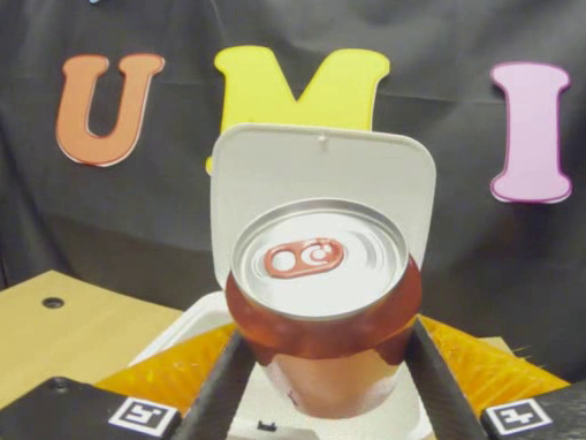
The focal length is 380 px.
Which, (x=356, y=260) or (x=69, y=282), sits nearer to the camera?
(x=356, y=260)

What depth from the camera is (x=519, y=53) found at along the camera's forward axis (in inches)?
21.32

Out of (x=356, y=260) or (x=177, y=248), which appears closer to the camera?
(x=356, y=260)

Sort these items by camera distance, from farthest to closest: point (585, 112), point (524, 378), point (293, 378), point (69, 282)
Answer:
point (69, 282), point (585, 112), point (293, 378), point (524, 378)

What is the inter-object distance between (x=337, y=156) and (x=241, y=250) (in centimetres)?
19.9

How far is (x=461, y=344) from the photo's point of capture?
111 mm

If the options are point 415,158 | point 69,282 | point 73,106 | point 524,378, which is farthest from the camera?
point 69,282

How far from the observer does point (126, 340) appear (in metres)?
0.66

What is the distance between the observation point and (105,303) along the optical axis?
792 millimetres

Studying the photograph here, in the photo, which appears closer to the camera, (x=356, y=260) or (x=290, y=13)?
(x=356, y=260)

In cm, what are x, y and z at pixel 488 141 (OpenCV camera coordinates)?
(36.1, -15.6, 59.6)

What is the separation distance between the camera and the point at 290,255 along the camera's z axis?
0.11m

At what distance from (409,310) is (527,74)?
2.246 feet

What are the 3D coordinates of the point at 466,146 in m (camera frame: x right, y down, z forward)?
(0.321, -0.146, 0.613)

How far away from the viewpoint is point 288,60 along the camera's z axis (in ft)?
2.16

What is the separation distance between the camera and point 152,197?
777 millimetres

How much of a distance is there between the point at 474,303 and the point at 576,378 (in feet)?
1.40

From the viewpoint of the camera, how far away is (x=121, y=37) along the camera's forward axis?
0.72 m

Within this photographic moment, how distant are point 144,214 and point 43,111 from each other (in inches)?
17.89

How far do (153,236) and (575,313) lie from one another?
970 millimetres

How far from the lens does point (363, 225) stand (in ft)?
0.37

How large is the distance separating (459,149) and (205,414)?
662 millimetres

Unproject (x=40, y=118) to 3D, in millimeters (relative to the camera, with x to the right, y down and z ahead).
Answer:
(-696, -270, 786)
